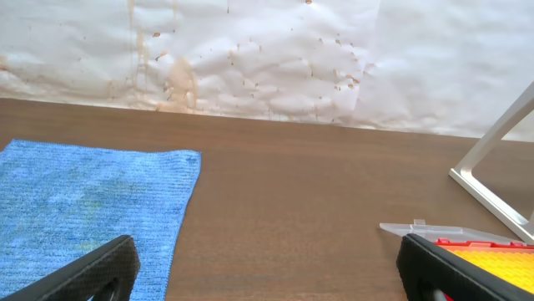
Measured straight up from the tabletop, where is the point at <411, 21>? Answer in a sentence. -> It's 235 millimeters up.
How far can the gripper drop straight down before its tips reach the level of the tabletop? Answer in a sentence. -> The drop is 170 millimeters.
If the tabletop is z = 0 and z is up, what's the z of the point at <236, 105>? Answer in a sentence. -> Its height is 26 millimeters.
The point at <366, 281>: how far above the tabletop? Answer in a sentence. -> It's 0 millimeters up.
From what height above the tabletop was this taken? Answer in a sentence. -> It's 249 millimeters up.
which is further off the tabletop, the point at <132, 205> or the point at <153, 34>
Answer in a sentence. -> It's the point at <153, 34>.
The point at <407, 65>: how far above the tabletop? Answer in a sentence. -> Its height is 149 millimeters.
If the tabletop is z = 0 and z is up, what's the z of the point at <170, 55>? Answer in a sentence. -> Its height is 121 millimeters.
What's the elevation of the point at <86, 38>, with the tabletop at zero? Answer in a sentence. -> It's 137 millimeters up.
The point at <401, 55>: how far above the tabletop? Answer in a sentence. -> Its height is 169 millimeters.
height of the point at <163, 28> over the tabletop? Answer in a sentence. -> It's 171 millimeters up.
